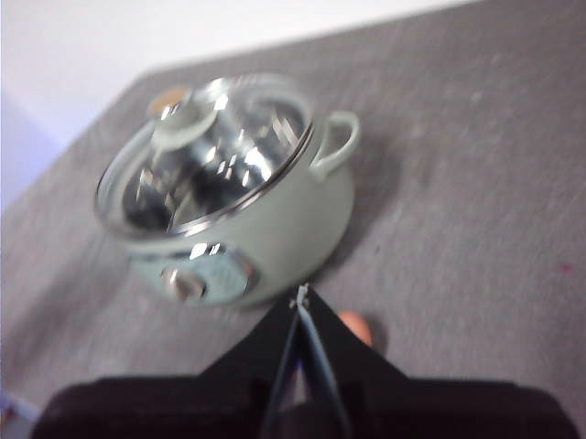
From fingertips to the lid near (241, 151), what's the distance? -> about 394 mm
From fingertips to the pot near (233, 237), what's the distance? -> about 208 mm
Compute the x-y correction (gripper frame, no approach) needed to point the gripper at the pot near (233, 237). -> left 54 mm, down 63 mm
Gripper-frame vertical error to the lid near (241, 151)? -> down 34 mm
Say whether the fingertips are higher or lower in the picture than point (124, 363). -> higher
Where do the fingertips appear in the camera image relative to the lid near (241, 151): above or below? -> below
